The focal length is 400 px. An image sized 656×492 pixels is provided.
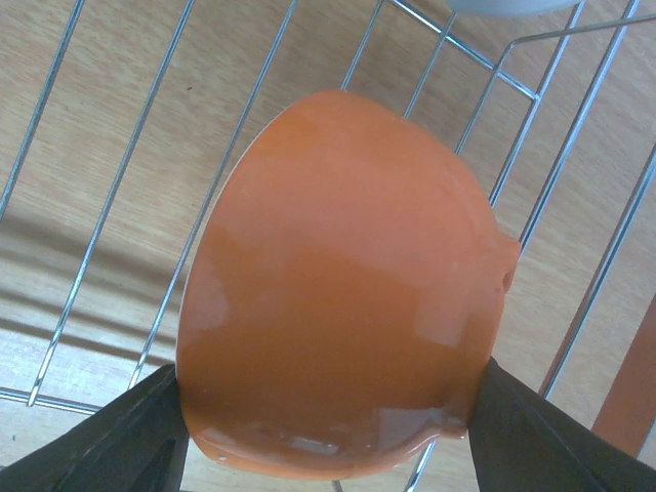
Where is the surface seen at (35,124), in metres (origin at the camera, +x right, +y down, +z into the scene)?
(-0.109, -0.045, 0.150)

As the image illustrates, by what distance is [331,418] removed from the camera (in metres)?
0.08

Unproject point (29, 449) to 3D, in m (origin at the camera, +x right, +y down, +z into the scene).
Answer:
(-0.126, 0.088, 0.170)

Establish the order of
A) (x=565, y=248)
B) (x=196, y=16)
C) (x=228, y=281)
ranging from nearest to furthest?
(x=228, y=281), (x=196, y=16), (x=565, y=248)

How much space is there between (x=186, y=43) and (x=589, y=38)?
213 mm

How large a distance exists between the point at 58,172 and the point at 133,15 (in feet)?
0.22

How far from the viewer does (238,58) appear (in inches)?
6.61

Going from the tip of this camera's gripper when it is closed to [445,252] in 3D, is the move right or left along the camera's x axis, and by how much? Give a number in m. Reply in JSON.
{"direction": "right", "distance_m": 0.024}

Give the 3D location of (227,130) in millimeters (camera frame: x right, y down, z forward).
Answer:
(-42, -48, 172)

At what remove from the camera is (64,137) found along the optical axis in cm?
15.4

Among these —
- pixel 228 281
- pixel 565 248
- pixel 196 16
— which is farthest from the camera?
pixel 565 248

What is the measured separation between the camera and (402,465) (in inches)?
9.24

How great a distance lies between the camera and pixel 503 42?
0.20m

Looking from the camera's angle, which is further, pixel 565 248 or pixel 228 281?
pixel 565 248

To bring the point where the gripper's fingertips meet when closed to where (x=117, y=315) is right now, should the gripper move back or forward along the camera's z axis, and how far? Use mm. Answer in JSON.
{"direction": "forward", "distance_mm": 76}

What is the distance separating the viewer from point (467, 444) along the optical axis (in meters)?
0.25

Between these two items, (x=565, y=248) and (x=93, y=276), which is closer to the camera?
(x=93, y=276)

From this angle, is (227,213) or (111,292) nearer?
(227,213)

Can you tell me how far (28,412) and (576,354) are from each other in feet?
1.00

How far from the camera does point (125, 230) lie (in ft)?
0.55

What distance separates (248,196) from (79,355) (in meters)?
0.14

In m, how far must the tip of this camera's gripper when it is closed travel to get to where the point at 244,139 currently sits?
0.12

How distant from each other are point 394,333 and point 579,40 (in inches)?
8.92

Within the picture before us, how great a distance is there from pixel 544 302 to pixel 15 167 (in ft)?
0.91

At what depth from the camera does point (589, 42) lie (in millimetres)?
221

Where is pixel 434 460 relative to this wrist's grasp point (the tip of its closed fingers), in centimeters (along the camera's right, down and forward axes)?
(6.5, 9.7, 14.6)

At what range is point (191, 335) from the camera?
0.08 m
